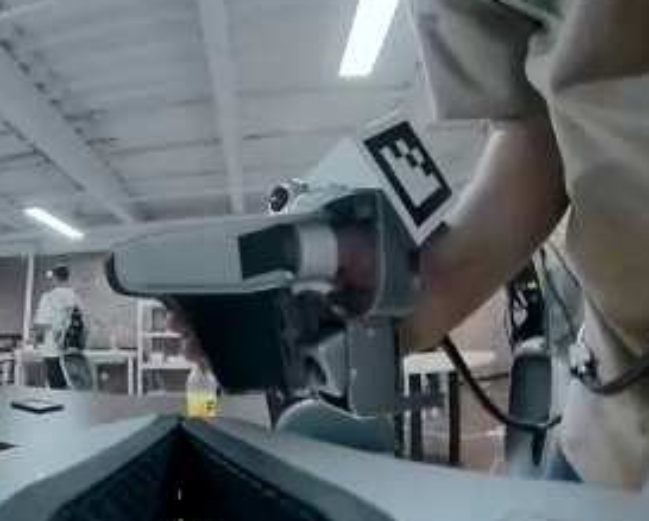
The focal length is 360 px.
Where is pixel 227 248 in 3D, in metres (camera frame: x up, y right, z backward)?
(0.005, -0.044, -0.164)

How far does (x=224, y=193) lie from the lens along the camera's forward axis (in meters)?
4.461

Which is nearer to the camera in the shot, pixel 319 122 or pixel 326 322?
pixel 326 322

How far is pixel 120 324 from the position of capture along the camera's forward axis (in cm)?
453.3

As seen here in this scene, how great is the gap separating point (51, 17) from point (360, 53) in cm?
198.4

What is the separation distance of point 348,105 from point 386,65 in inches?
23.84

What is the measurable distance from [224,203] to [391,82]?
8.988 feet

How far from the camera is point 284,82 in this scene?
2863 millimetres

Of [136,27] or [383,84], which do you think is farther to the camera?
[383,84]

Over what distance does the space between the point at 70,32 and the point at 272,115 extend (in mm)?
1973

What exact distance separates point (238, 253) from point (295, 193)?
86mm

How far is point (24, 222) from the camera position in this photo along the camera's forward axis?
3.703 meters

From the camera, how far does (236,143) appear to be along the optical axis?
10.600 feet

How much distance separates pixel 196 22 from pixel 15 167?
299.4cm

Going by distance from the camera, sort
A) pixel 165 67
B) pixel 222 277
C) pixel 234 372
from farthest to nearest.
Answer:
pixel 165 67 > pixel 234 372 > pixel 222 277

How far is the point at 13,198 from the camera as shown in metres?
3.645

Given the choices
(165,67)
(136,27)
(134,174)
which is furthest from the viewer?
(134,174)

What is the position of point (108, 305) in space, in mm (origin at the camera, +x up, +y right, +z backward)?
(-709, -3043, -4494)

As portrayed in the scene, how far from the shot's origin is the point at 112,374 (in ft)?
14.535

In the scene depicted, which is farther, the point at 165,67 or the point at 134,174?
the point at 134,174

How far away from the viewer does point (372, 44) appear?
72.38 inches

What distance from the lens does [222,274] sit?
16.2 cm

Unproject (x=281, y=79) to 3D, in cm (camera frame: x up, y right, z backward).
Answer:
(149.5, -27.4, -282.2)
